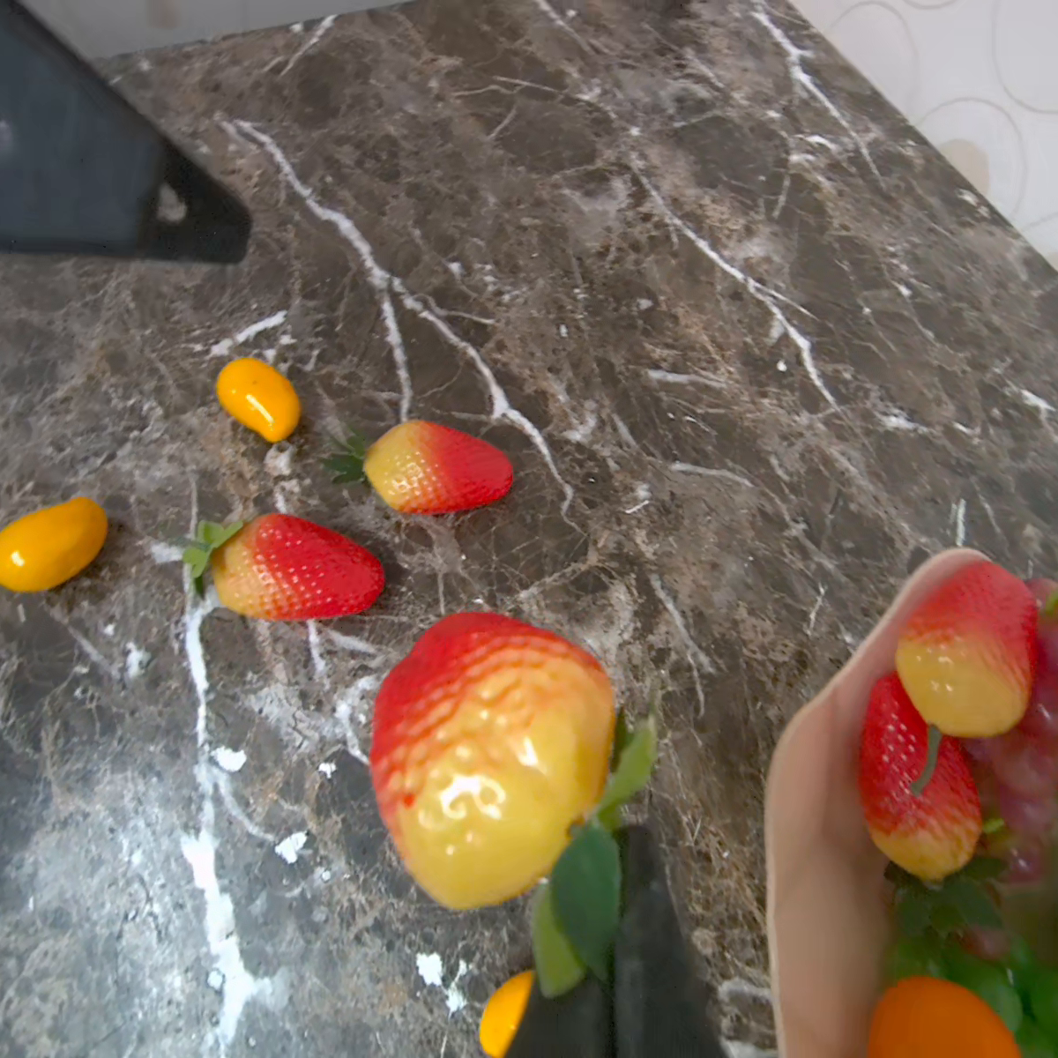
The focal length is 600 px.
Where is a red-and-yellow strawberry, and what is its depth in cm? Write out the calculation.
Position in the image: (289, 570)
Edges: (283, 515), (283, 620)
Size in pixels = 620 - 515 = 105 px
Actual size ≈ 3.8 cm
Distance from the camera = focal length * actual size / size in pixels = 600 * 3.8 / 105 = 21.7 cm
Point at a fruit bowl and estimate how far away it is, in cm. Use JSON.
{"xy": [830, 890], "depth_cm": 20.2}
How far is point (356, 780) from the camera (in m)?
0.22
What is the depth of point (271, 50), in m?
0.38
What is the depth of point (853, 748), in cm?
21.3
